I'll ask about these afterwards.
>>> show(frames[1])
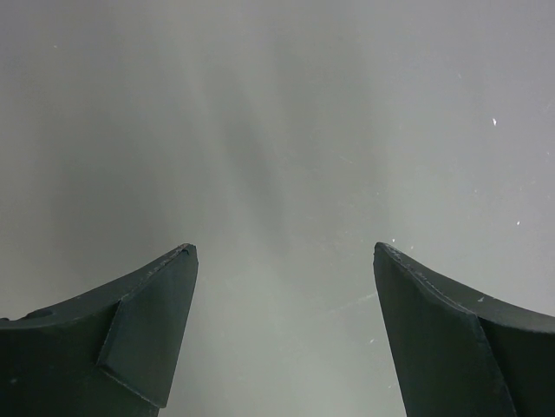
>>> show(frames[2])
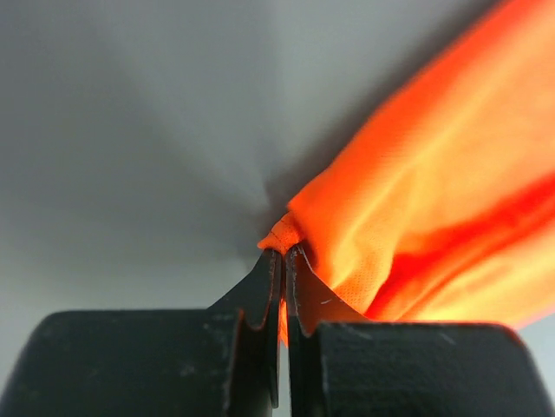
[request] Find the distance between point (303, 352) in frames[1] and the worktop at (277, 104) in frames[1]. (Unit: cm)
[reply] 20.4
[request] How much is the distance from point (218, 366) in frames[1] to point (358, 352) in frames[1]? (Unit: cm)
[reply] 12.4
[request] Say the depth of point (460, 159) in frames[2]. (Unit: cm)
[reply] 12.9
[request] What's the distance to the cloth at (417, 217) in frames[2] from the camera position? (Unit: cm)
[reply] 13.8
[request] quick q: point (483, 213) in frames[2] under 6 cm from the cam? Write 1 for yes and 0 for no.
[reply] 0
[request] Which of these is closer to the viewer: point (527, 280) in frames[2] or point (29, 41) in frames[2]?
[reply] point (29, 41) in frames[2]
